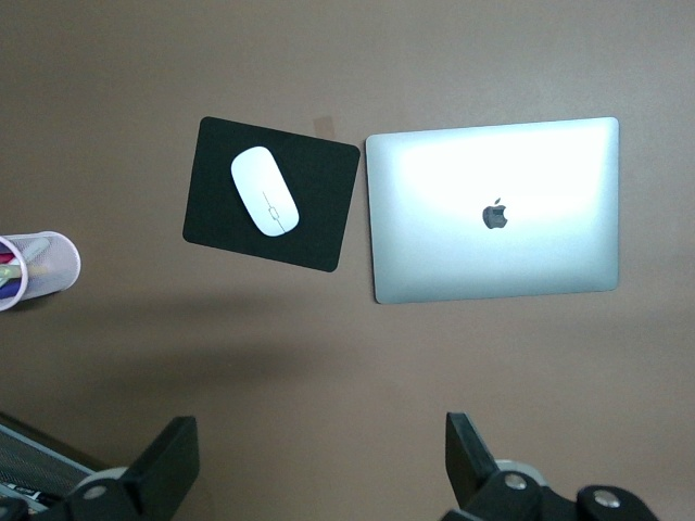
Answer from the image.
[request] From the camera, how far is pixel (412, 134)? Report lengths in meters. Use a full sentence.
[reply] Relative to the camera, pixel (412, 134) sits at a depth of 0.511 metres.
[request] Estimate the extra distance from the camera to pixel (421, 367) compared with pixel (186, 429). Report lengths in meters. Use a full sentence.
[reply] The offset in depth of pixel (421, 367) relative to pixel (186, 429) is 0.414 metres.
[request] i need the depth for pixel (119, 190)
Report lengths in meters. Use a full sentence.
[reply] Pixel (119, 190) has a depth from the camera of 0.545 metres.
[request] What's the range from the camera to pixel (75, 114)? Report lengths in meters. Use a full sentence.
[reply] The camera is separated from pixel (75, 114) by 0.536 metres.
